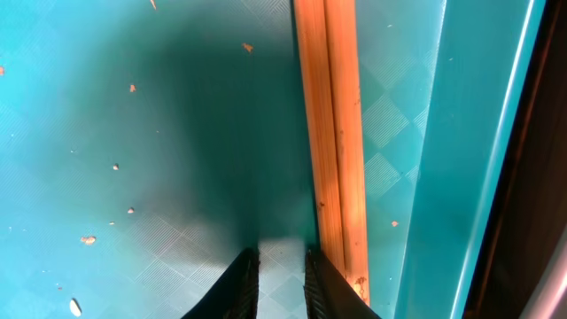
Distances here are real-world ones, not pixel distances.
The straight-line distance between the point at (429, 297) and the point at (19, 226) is 133mm.
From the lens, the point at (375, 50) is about 79mm away.
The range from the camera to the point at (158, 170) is 85mm.
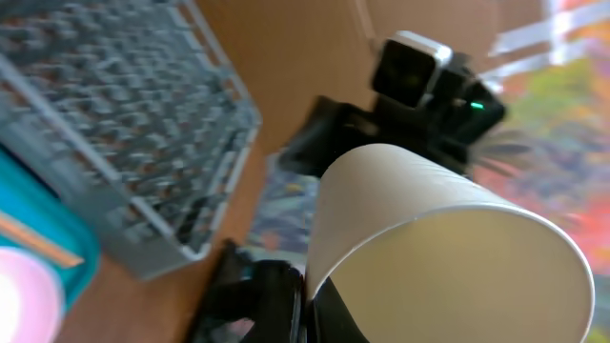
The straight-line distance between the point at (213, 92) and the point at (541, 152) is 964mm.
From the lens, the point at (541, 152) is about 923mm away.
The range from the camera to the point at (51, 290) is 308mm.
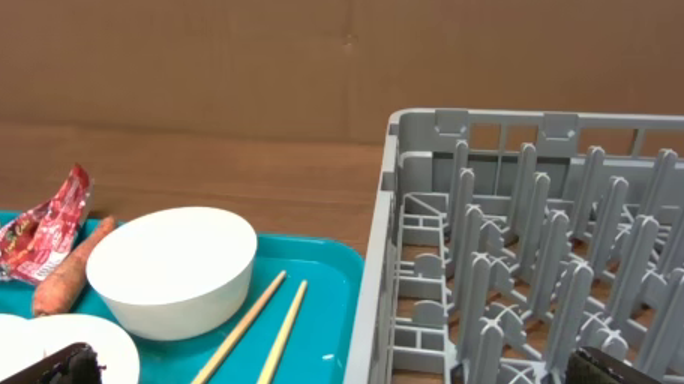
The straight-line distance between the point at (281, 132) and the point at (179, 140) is 142mm.
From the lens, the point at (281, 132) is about 656mm away.
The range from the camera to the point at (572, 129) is 432mm.
